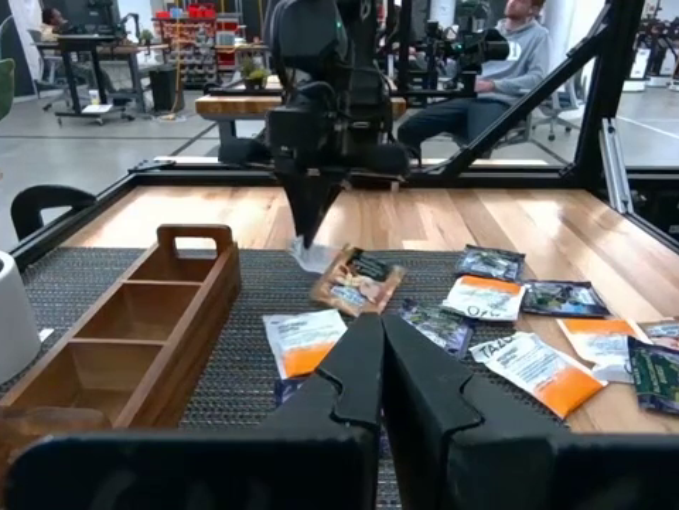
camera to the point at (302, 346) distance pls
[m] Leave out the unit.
0.37

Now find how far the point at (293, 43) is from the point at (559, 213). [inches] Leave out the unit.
18

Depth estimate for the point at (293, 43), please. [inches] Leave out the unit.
14

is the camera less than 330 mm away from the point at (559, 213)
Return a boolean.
False

